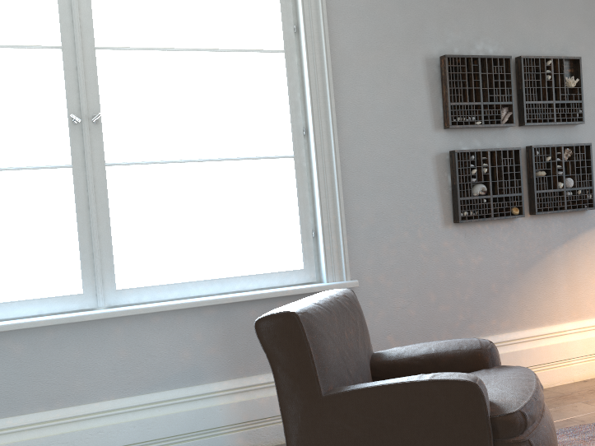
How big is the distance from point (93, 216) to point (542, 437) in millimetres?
2183

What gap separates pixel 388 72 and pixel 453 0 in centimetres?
64

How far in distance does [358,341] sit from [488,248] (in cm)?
163

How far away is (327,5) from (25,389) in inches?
96.6

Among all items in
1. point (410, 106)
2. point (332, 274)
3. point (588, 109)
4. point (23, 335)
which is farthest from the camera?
point (588, 109)

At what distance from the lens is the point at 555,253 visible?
4.45m

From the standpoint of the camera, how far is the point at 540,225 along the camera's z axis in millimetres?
4416

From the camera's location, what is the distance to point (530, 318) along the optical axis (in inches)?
171

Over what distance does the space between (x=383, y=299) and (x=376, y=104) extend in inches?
42.4

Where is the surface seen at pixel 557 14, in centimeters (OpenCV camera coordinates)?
(162, -130, 455)

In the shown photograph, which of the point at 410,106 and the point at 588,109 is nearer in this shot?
the point at 410,106

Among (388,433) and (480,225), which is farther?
(480,225)

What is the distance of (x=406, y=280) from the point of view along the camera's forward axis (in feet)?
13.3

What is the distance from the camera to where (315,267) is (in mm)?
3897

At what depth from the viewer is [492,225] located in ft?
14.1

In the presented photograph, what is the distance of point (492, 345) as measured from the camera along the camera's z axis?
2959mm

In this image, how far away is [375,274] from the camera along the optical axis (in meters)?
3.97

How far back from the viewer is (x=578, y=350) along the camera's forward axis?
4.43 m

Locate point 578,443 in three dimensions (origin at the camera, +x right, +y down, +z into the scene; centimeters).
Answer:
(122, 95, 313)

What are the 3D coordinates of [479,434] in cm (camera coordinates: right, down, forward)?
(57, 67, 228)

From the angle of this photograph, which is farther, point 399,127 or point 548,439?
point 399,127

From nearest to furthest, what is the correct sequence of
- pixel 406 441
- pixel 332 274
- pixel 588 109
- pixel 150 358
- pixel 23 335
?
pixel 406 441 → pixel 23 335 → pixel 150 358 → pixel 332 274 → pixel 588 109

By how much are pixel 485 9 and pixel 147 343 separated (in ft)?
8.97
